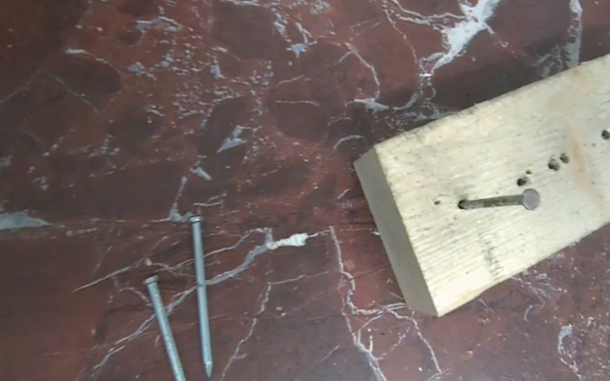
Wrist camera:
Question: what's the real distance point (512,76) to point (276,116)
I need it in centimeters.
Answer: 15.0

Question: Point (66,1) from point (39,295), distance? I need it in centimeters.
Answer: 12.9

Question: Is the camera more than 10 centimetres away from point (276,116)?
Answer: yes

